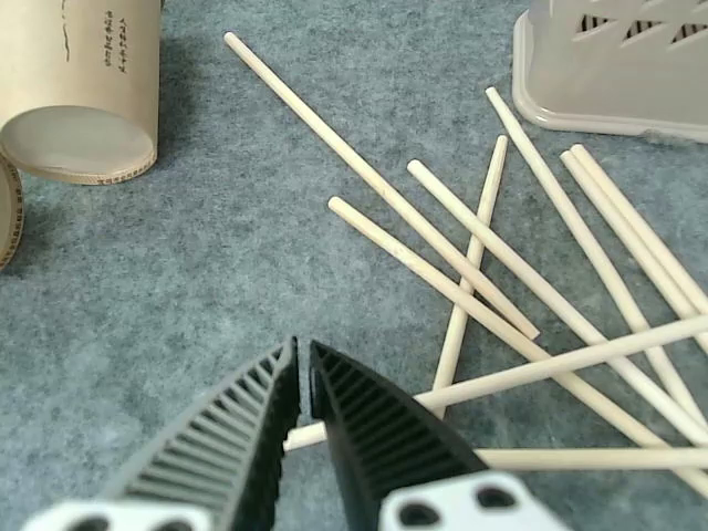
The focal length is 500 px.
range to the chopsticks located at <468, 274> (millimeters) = 189
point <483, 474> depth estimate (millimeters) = 80
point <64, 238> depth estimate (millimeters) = 208
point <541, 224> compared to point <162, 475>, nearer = point <162, 475>
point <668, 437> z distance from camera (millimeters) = 167
